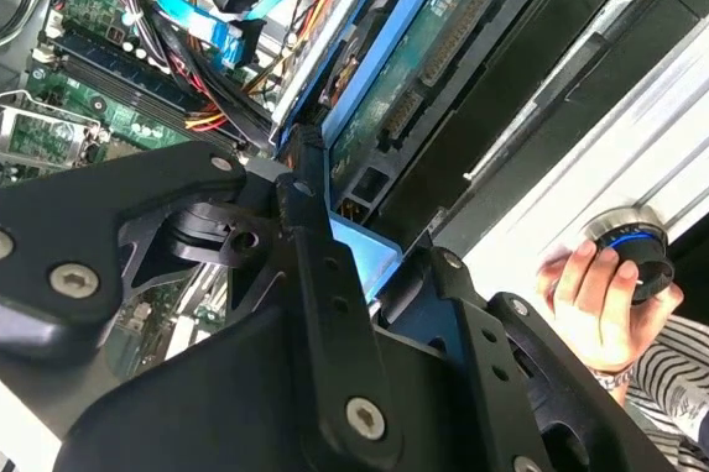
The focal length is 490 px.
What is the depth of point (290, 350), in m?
0.075
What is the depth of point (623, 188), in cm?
40.6
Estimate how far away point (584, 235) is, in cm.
42.6
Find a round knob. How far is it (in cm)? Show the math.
Location: (630, 248)
Endpoints: (608, 209), (665, 286)
Span in pixels = sqrt((665 - 608)^2 + (286 - 209)^2) = 96 px
Actual span ≈ 7.5 cm
Distance = focal length * actual span / span in pixels = 490 * 7.5 / 96 = 38.3 cm
